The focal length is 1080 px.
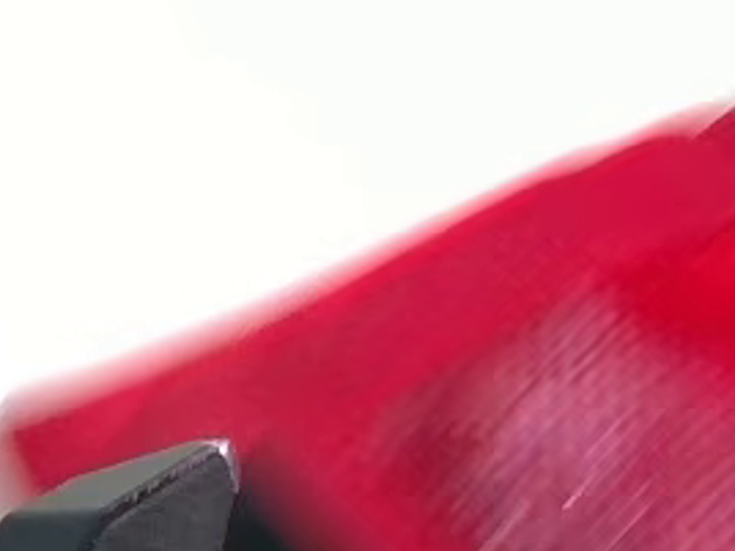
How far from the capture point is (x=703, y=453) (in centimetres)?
15.3

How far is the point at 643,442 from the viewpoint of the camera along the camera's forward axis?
0.494ft

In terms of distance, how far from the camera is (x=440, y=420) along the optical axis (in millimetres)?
150

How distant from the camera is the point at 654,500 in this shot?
5.76 inches

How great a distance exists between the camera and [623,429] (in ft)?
0.496

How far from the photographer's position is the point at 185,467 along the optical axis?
0.093 m

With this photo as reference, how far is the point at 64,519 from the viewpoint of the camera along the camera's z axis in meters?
0.076
